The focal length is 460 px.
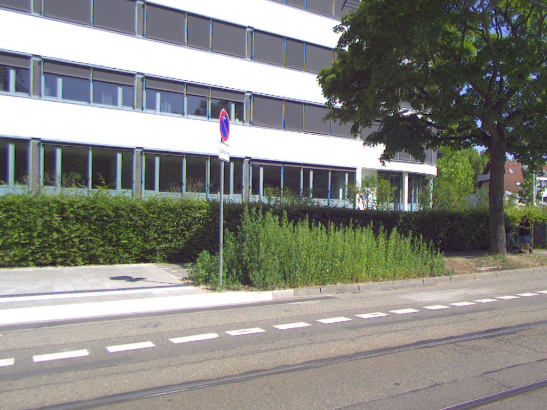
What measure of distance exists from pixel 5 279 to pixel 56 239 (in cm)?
291

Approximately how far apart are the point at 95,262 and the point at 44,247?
121 cm

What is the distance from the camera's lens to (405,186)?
1102 inches

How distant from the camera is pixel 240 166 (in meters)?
28.2

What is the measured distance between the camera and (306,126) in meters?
24.4

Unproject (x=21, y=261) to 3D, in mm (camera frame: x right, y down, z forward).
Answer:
(-6046, 1312, 11425)

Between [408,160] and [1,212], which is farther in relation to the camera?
[408,160]

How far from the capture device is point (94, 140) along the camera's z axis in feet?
64.2

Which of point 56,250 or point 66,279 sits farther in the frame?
point 56,250

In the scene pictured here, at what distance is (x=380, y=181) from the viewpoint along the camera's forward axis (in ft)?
74.0

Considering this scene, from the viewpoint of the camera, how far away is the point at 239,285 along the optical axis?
343 inches

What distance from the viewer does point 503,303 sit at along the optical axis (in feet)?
23.9

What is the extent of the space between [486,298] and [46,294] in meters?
7.45

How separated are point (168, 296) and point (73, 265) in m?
4.22

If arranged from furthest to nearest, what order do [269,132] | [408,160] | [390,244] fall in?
[408,160], [269,132], [390,244]

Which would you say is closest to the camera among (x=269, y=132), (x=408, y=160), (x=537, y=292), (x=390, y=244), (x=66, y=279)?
(x=537, y=292)

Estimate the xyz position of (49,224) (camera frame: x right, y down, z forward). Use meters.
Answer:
(-5.47, 0.46, 11.64)

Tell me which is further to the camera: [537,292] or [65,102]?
[65,102]

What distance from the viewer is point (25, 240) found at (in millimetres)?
11505

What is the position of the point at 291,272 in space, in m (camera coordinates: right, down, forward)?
(0.38, 1.37, 9.51)

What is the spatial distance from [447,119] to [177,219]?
29.8 feet

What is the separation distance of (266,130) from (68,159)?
11.1 m

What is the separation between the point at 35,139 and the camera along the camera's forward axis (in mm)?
18704
